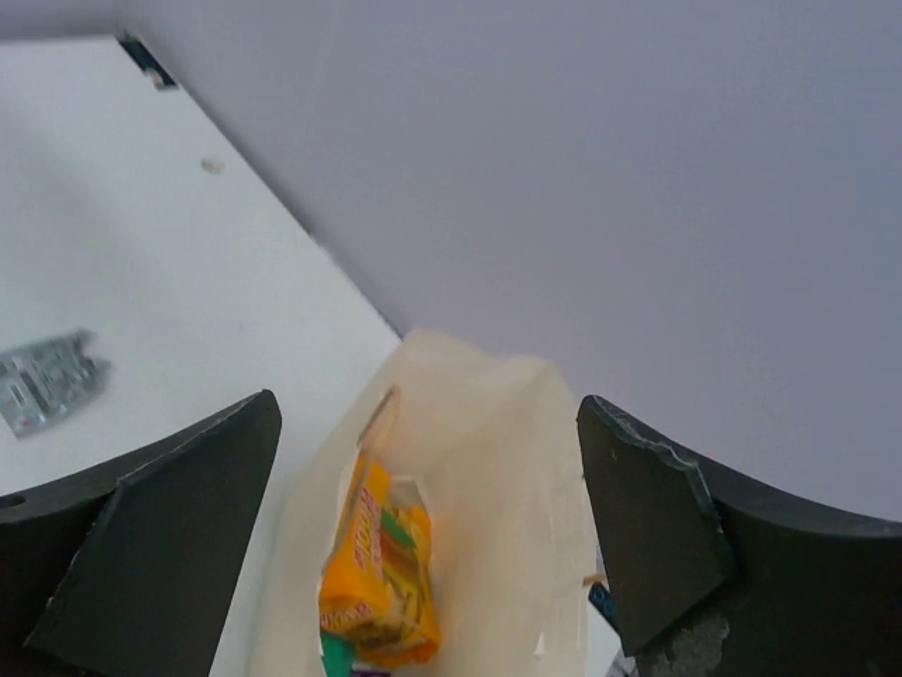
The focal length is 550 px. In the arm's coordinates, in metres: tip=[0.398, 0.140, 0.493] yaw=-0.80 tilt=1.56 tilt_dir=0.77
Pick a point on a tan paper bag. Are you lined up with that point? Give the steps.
Tan paper bag: at (484, 430)
Going straight down, the gripper lands at: (204, 664)
Offset right in the picture ≈ 0.164 m
Offset up in the picture ≈ 0.166 m
Picture right, in the arm's axes = (cos(yaw), sin(yaw)) = (cos(-0.80), sin(-0.80)) = (0.697, -0.717)
Picture up, in the arm's axes = (-sin(yaw), cos(yaw)) = (0.717, 0.697)
Move = offset right × picture right + offset up × picture up = 0.164 × (0.697, -0.717) + 0.166 × (0.717, 0.697) = (0.233, -0.002) m
Target = tip + move = (0.398, 0.140) + (0.233, -0.002) = (0.631, 0.138) m
Length of the move = √(0.233² + (-0.002)²) = 0.233 m
Lined up (within 0.02 m)? 0.233 ≥ 0.02, so no
